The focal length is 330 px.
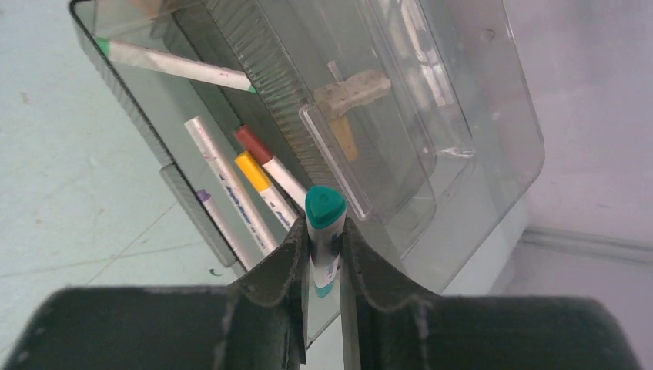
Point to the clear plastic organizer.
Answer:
(462, 139)

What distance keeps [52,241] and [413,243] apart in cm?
27.0

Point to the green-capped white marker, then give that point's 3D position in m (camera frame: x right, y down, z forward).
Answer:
(324, 216), at (-0.001, 0.009, 0.098)

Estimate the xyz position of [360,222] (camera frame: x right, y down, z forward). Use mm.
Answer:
(18, 22, 195)

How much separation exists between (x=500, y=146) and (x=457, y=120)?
44 millimetres

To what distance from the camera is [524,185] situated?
0.26 metres

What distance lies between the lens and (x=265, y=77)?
0.18 metres

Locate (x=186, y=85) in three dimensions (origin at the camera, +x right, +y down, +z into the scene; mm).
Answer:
(-120, -83, 277)

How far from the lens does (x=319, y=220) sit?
0.10m

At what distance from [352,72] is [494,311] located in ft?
0.69

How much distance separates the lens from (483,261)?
529 millimetres

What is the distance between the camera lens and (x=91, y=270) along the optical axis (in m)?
0.25

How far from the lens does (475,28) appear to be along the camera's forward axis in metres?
0.25

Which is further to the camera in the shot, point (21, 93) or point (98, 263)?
point (98, 263)

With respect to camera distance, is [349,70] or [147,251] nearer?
[349,70]

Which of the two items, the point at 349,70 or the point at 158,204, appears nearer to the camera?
the point at 349,70

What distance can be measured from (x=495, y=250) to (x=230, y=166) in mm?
482

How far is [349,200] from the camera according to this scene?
7.01 inches

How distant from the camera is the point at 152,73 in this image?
0.26 m
